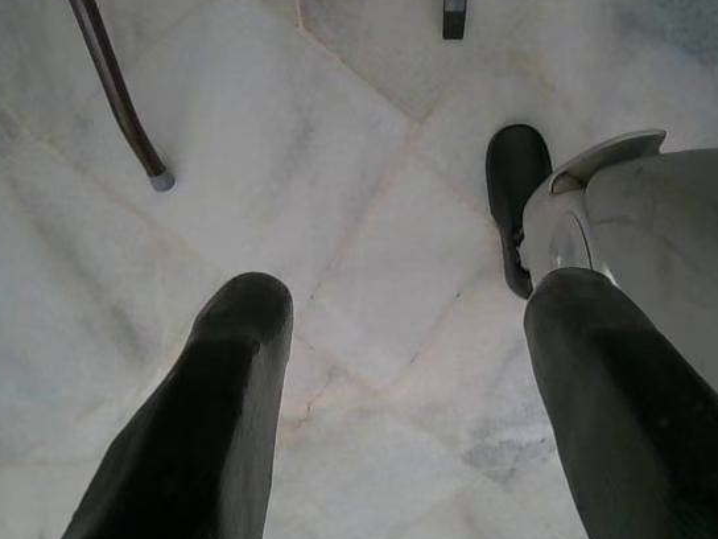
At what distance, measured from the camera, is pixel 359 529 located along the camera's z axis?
2.338ft

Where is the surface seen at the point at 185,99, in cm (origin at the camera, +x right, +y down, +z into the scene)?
(-19.5, -19.1, 60.4)

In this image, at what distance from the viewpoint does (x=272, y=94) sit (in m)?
0.592

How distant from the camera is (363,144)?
1.945ft

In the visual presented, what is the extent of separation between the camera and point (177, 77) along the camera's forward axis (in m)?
0.599

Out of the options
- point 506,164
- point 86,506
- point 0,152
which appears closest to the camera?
point 86,506

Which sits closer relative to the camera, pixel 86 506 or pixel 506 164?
pixel 86 506

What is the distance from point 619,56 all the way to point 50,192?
2.179ft

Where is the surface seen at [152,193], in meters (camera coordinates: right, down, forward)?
(-0.245, -0.090, 0.637)

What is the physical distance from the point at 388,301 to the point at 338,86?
9.82 inches

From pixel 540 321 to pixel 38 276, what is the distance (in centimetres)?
73.5

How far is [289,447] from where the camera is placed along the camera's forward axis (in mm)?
697

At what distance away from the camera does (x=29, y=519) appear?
2.629 feet

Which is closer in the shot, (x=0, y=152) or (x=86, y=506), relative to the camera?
(x=86, y=506)

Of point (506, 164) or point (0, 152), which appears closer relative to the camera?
point (506, 164)

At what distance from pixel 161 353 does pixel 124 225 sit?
0.169m

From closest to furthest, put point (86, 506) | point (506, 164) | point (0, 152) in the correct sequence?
point (86, 506) → point (506, 164) → point (0, 152)

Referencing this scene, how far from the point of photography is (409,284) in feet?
2.046

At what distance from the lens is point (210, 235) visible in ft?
2.100

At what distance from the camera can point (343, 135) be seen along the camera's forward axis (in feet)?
1.945

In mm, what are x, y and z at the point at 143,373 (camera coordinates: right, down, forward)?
(-283, 137, 698)

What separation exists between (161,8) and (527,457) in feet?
2.211

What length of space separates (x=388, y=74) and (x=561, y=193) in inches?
10.45
